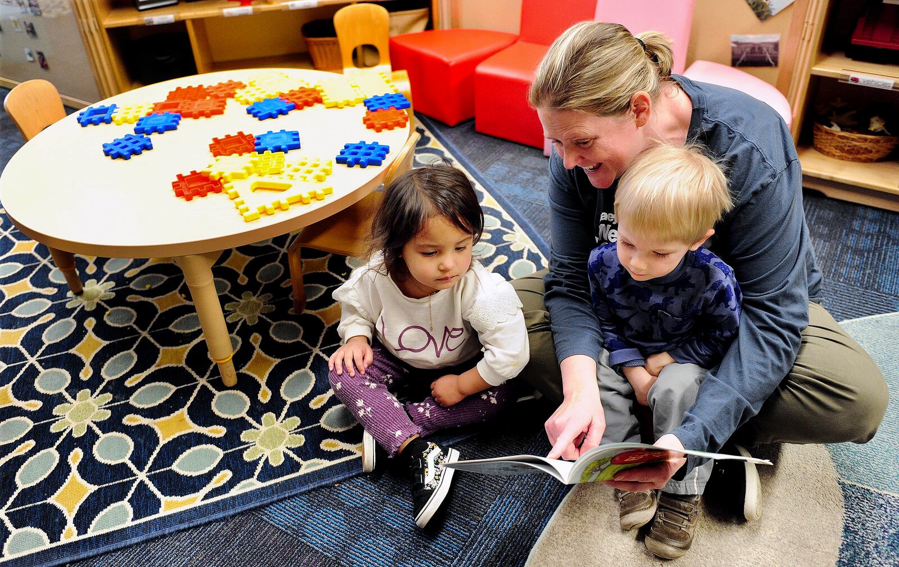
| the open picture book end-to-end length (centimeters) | 41 |
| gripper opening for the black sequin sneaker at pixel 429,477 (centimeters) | 7 |
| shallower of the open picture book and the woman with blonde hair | open picture book |
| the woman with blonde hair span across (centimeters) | 44 |
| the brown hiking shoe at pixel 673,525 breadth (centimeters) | 6 |
